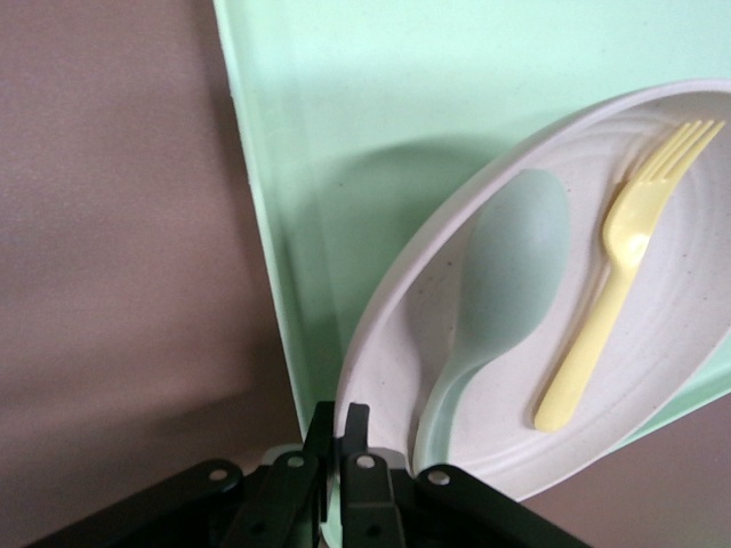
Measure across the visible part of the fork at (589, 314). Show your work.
Real size ≈ 13.5 cm
Edge pixels: (533, 423), (689, 122)
Size in pixels = √((689 − 533)² + (423 − 122)²) = 339 px
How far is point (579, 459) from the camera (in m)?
0.214
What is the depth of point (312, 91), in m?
0.151
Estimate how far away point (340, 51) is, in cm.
15.3
